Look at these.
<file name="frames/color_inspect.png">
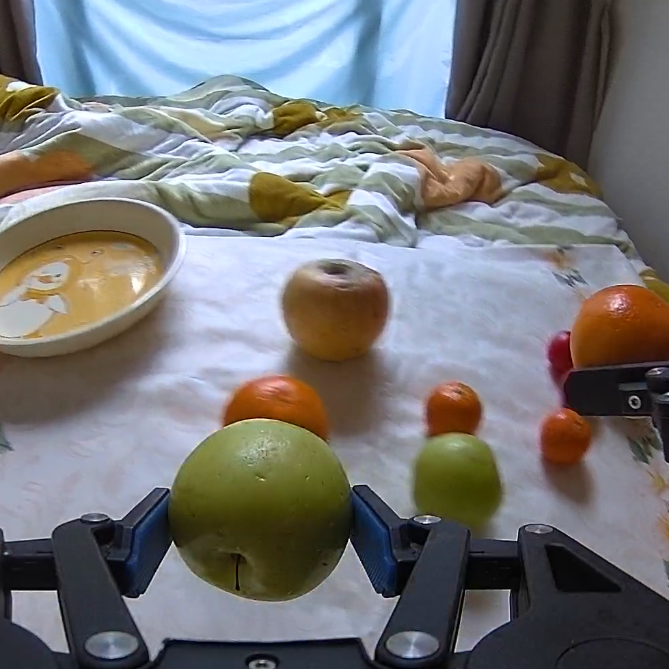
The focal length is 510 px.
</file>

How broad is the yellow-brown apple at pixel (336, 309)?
6.7 centimeters
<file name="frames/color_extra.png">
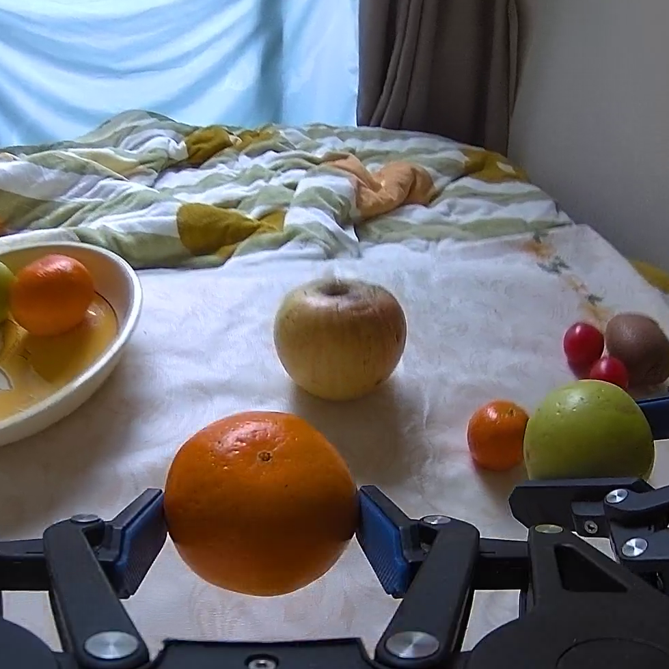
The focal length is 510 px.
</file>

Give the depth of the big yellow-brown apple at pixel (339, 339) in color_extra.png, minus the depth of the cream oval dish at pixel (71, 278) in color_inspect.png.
-14.7 centimeters
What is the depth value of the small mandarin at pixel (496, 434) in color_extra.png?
23.1 centimeters
